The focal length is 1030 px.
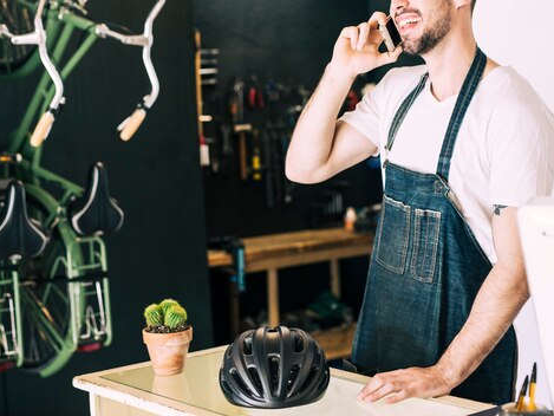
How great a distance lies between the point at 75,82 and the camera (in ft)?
16.4

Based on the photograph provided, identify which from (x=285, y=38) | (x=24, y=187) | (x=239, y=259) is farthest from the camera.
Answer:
(x=285, y=38)

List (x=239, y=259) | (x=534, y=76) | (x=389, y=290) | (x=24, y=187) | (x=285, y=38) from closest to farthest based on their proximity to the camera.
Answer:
(x=389, y=290) < (x=534, y=76) < (x=24, y=187) < (x=239, y=259) < (x=285, y=38)

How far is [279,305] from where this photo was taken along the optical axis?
8.16 metres

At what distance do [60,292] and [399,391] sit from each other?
2942 mm

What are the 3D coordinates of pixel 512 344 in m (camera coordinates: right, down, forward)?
(0.63, 0.37, 2.79)

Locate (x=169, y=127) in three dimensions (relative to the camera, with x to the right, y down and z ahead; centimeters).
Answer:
(-57, -43, 539)

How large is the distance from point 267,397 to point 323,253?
5073 millimetres

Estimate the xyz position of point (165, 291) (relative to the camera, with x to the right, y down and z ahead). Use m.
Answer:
(-0.59, 0.44, 5.42)

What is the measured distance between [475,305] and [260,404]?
0.60m

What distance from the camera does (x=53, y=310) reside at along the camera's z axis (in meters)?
4.90

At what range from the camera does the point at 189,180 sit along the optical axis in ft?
18.0

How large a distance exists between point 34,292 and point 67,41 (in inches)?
48.0

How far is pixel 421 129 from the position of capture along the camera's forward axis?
9.23 feet

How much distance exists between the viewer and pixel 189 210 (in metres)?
5.51

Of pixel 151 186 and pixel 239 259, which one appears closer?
pixel 151 186

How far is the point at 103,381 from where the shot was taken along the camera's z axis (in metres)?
2.61

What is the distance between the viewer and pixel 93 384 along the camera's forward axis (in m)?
2.58

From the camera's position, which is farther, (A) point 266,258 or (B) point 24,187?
(A) point 266,258

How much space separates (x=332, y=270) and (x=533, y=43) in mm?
4412

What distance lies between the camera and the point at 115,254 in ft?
17.1

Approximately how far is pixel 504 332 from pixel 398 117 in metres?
0.70

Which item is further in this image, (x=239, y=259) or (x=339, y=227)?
(x=339, y=227)
